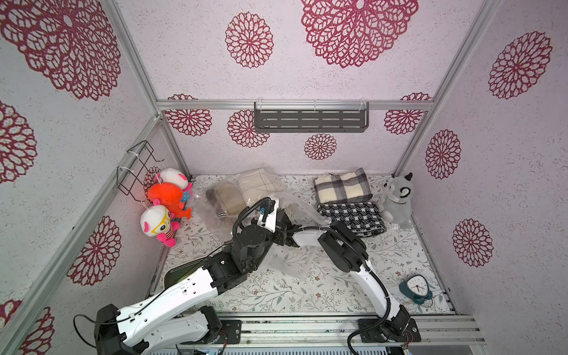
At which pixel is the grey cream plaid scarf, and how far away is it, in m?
(353, 185), 1.101 m
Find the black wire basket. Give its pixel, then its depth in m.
(131, 174), 0.766 m
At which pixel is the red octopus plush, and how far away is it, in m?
(169, 196), 0.896 m
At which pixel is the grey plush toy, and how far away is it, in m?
(394, 203), 0.962 m
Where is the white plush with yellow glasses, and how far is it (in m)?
(156, 221), 0.814 m
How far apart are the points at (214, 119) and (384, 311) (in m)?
0.995
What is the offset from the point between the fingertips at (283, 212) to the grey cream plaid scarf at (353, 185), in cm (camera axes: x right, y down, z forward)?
35.4, -10.3, 41.8
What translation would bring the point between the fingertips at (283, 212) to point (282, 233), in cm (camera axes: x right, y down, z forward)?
-0.2, 4.7, -10.2
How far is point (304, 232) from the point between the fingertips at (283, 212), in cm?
12.6
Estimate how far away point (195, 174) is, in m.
1.256
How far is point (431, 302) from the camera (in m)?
0.797
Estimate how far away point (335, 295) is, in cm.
83.6
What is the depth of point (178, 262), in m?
0.919
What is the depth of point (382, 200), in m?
1.012
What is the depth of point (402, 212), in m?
0.984
